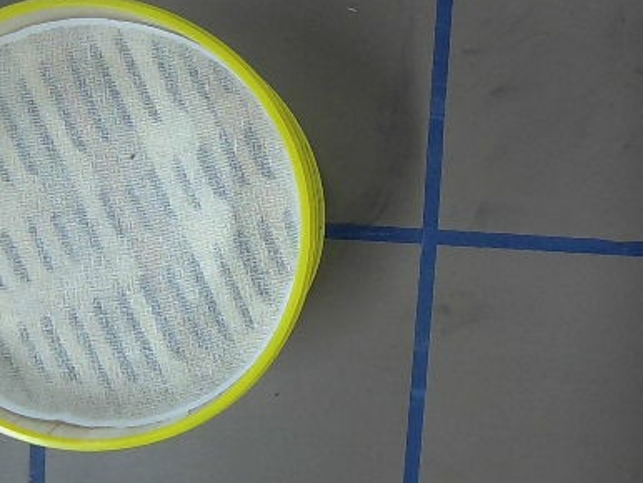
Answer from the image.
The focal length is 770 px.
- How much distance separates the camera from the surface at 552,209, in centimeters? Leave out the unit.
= 49
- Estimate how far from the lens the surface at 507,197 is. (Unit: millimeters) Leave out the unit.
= 487
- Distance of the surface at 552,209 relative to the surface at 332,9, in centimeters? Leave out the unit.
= 19
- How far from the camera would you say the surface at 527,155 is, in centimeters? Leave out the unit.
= 48
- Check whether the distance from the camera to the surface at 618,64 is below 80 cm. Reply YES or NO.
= YES
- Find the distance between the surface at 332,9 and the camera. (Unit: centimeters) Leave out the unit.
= 48
